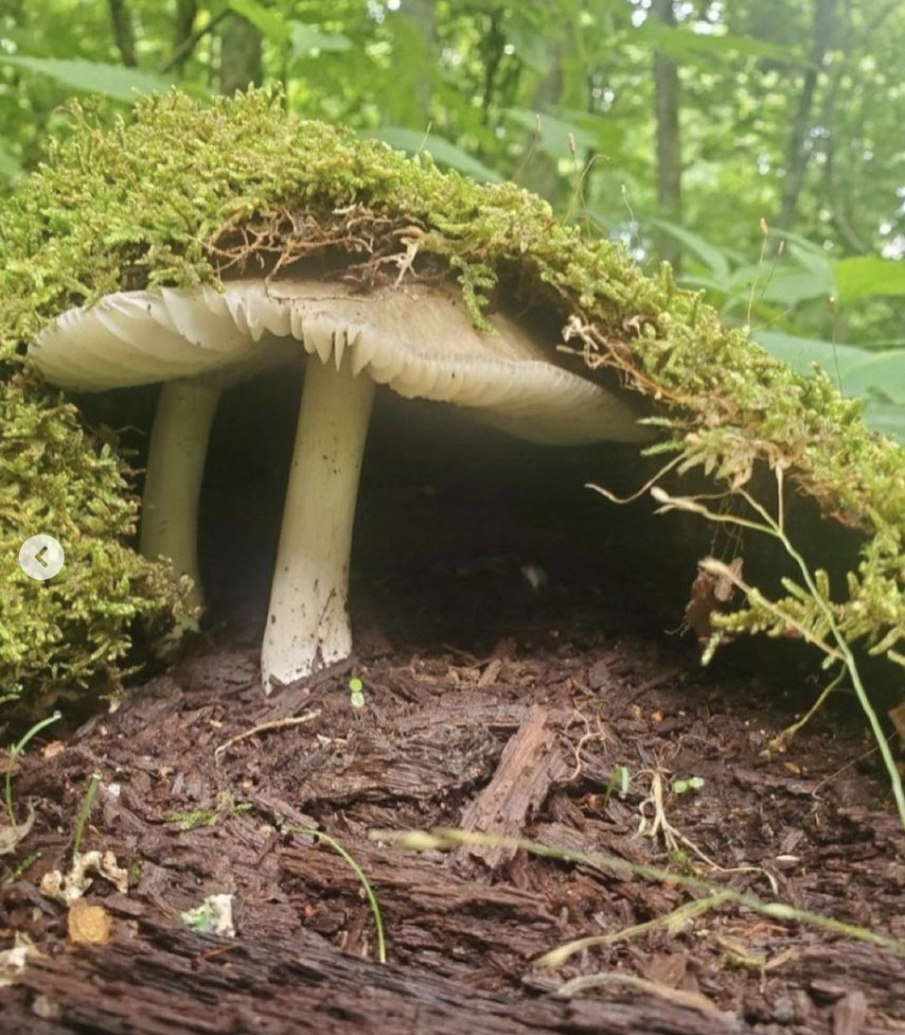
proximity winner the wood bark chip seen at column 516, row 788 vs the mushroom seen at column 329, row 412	The wood bark chip
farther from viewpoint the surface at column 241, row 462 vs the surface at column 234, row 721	The surface at column 241, row 462
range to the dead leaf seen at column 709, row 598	20.5 cm
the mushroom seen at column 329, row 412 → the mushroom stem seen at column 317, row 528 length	2.0 cm
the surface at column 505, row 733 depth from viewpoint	20.5 cm
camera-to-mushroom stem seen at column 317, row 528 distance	23.3 cm
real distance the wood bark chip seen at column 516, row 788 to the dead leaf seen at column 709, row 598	4.2 cm
